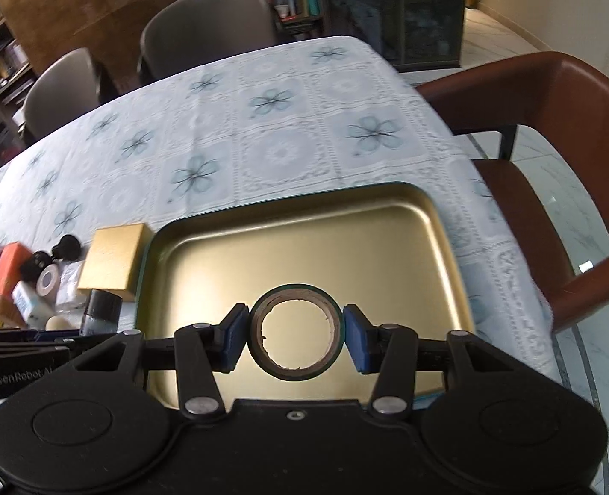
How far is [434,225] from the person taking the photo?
0.302m

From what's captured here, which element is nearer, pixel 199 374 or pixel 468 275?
pixel 199 374

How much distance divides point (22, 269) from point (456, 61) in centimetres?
236.8

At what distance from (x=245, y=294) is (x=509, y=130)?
792 millimetres

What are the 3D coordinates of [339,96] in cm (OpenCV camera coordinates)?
(5.7, -23.7, 46.3)

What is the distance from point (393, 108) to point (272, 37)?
78.1 cm

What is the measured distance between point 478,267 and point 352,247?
0.133 metres

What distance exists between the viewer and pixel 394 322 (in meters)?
0.278

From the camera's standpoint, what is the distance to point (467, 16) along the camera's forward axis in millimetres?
2215

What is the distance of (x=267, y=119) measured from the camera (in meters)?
0.458

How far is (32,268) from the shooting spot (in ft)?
1.117

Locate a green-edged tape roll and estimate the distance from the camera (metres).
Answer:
[296, 333], 0.287 metres

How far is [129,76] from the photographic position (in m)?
1.386

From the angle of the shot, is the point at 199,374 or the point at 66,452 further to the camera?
the point at 199,374

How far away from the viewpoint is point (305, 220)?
0.347 meters

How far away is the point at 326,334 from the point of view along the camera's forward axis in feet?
0.928

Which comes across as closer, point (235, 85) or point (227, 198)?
point (227, 198)

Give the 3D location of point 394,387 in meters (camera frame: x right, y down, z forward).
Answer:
(0.020, 0.031, 0.065)
